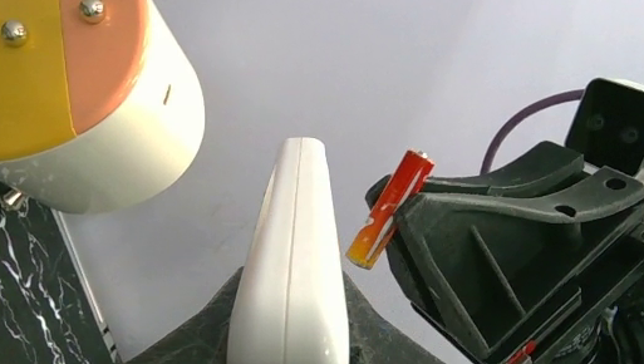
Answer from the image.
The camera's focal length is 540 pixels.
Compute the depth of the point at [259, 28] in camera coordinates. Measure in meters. The camera is 0.742 meters from the point at [259, 28].
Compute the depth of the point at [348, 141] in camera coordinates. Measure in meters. The camera is 0.762 meters from the point at [348, 141].
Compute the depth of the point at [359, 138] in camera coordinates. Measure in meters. The camera is 0.761 meters from the point at [359, 138].
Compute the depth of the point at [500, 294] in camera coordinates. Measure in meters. The camera is 0.214 meters from the point at [500, 294].
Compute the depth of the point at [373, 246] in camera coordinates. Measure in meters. The camera is 0.183 meters from the point at [373, 246].
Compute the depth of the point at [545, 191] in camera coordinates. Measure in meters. The camera is 0.239 meters from the point at [545, 191].
